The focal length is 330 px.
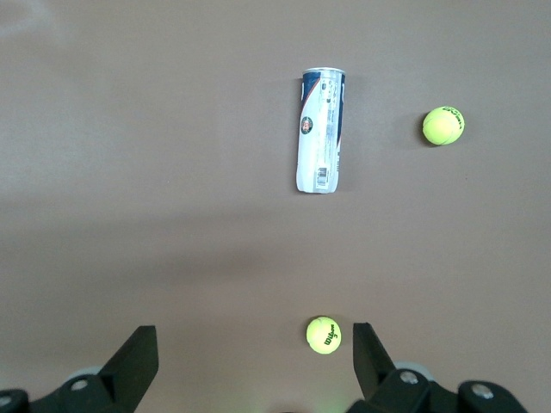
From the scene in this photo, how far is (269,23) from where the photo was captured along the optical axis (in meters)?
0.60

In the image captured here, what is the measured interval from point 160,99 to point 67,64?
0.615 ft

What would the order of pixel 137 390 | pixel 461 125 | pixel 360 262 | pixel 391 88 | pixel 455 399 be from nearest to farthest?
pixel 455 399 < pixel 137 390 < pixel 461 125 < pixel 391 88 < pixel 360 262

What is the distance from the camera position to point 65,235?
0.68 m

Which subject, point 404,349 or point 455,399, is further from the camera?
point 404,349

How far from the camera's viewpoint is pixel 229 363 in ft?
2.32

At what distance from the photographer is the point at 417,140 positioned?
62.8 cm

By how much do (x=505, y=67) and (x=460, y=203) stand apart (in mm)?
259

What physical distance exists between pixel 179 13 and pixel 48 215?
1.554 ft

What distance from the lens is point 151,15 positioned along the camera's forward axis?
60.8 cm

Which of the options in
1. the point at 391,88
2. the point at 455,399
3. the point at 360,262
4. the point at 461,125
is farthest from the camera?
the point at 360,262

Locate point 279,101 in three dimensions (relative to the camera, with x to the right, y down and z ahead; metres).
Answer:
(0.003, -0.201, 0.627)

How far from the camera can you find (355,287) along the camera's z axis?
67.4cm

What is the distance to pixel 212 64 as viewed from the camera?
2.029 feet

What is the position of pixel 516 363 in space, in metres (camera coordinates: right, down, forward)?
(0.498, 0.324, 0.687)

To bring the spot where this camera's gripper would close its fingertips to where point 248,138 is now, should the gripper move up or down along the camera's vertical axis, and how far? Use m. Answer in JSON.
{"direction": "up", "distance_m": 0.192}

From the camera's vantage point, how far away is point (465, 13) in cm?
59.1

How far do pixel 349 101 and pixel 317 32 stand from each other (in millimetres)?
138

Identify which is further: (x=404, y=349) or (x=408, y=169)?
(x=404, y=349)

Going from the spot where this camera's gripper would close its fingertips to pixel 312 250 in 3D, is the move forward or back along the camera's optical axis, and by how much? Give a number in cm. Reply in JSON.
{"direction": "forward", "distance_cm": 50.2}

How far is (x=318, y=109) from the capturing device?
0.56 metres

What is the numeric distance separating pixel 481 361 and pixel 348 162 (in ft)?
1.66

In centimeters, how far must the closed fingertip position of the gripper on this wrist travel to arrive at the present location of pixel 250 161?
50.5

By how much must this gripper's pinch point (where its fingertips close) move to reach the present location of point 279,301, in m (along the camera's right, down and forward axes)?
(0.014, 0.133, 0.520)

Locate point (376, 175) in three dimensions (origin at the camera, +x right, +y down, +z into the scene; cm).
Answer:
(19.1, -6.3, 64.1)

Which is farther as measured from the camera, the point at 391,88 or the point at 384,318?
the point at 384,318

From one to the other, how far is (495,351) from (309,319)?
1.287 feet
